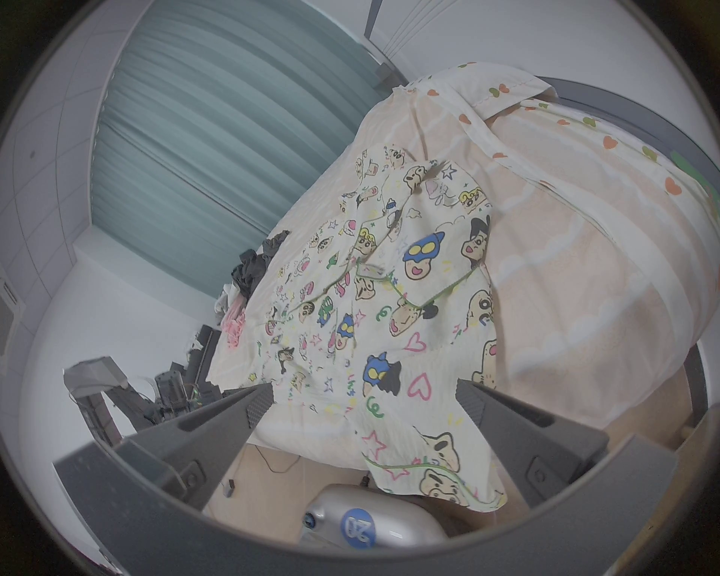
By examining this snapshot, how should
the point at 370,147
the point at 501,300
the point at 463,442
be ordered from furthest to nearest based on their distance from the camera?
the point at 370,147 → the point at 501,300 → the point at 463,442

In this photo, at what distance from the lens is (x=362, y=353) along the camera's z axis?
0.711 feet

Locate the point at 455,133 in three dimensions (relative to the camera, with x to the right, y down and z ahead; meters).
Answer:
(0.157, -0.254, 0.246)

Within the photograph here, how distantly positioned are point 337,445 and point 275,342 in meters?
0.27

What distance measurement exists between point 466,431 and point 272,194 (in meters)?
1.91

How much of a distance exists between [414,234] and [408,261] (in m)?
0.05

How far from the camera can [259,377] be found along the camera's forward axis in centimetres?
40.6

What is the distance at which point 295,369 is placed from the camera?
312 millimetres

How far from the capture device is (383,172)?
1.116 feet

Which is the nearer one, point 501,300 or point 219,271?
point 501,300

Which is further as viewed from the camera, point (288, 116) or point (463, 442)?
point (288, 116)

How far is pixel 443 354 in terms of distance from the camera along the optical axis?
155 millimetres

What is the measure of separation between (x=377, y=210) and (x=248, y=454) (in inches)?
68.08

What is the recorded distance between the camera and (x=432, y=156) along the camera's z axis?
277 mm

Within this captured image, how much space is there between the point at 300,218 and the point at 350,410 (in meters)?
0.92

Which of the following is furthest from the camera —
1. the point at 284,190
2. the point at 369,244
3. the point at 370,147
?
the point at 284,190

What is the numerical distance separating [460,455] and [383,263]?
237 millimetres

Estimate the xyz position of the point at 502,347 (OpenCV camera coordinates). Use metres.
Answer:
(0.114, 0.047, 0.129)

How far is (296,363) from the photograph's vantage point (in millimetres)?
324

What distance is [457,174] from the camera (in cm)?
23.5

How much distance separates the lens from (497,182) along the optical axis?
197mm

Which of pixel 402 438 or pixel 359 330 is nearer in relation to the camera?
pixel 402 438

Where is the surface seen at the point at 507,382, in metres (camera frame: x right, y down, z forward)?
(0.112, 0.071, 0.116)
